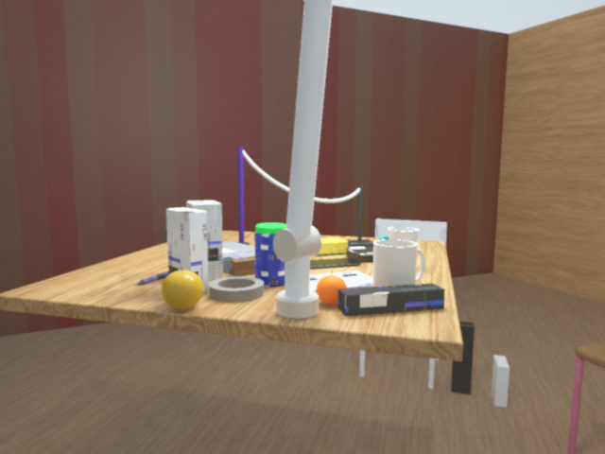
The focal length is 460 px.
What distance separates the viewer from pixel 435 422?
2159 millimetres

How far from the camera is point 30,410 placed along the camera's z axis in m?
2.25

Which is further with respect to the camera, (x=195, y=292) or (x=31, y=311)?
(x=31, y=311)

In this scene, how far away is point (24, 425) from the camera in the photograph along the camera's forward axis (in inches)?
83.47

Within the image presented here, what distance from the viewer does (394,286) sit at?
2.850 feet

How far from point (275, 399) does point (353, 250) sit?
1381mm

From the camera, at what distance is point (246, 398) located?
2.37m

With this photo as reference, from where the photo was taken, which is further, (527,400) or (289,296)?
(527,400)

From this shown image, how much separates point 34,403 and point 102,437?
1.778ft

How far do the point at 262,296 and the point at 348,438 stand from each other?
1384 millimetres

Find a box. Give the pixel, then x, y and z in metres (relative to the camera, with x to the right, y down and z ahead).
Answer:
(361,253), at (0.158, 0.072, 1.232)

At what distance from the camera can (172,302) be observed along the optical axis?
32.22 inches

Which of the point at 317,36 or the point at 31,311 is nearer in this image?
the point at 317,36

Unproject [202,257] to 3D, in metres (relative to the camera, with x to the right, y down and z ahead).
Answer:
(-0.201, 0.062, 0.933)

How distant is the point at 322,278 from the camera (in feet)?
2.87

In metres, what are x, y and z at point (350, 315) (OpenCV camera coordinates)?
(0.084, 0.156, 0.813)

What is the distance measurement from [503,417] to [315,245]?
189.6 centimetres

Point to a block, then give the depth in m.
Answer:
(243, 267), 1.090 m

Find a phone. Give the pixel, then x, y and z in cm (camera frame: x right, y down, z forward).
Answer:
(334, 263), at (8.2, 9.4, 119.6)

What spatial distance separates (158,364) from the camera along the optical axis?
2754 mm
